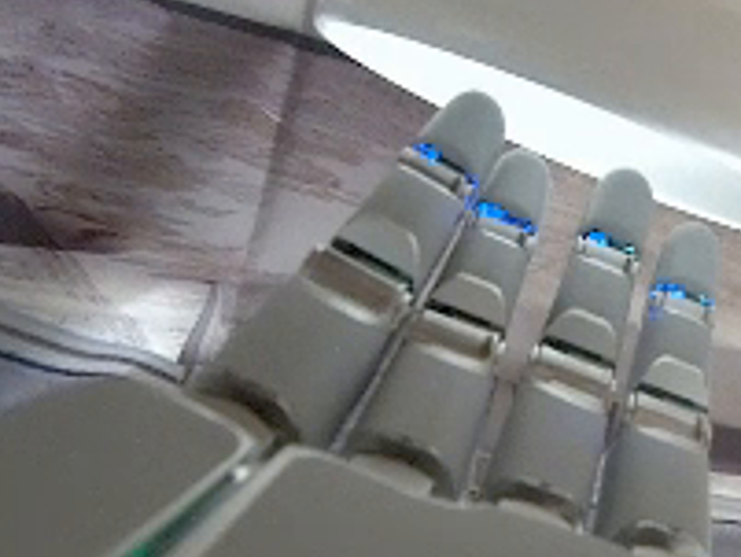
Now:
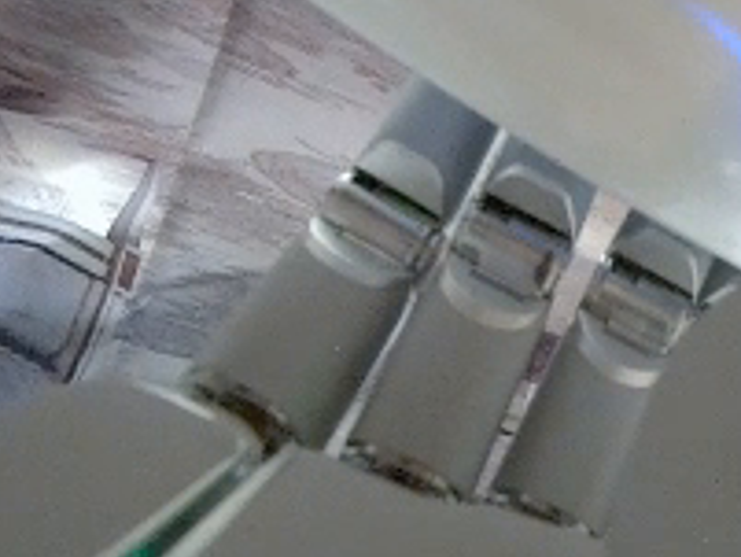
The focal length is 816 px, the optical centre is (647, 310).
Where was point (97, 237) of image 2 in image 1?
[168, 362]
